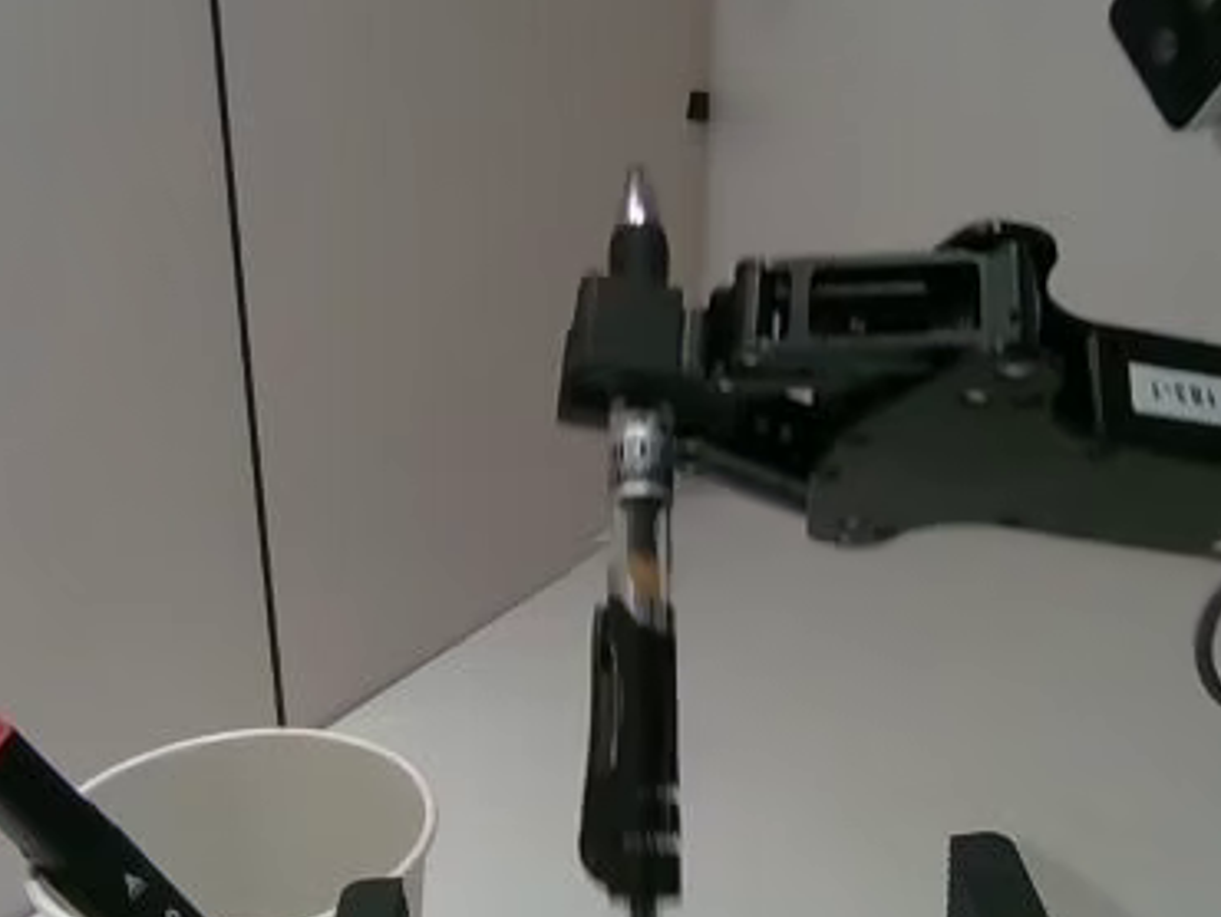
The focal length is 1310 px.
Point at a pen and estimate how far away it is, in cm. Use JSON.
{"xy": [54, 826], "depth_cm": 26.3}
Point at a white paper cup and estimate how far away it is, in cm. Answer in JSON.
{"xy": [262, 819], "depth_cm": 32.4}
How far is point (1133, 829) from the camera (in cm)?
52.7
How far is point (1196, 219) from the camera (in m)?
0.713
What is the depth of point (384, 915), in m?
0.165
